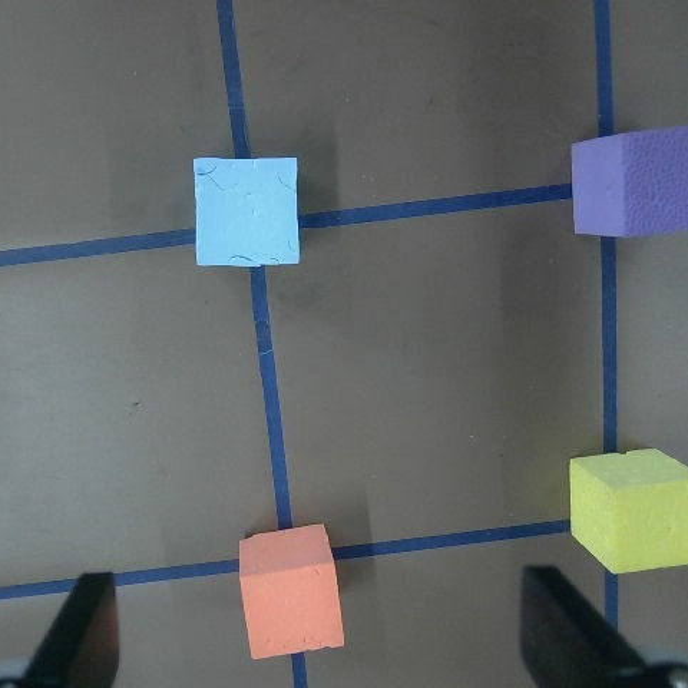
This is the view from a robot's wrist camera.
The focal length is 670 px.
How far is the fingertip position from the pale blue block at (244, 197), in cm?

About 26.1 cm.

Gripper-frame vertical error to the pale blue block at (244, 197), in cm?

11.6 cm up.

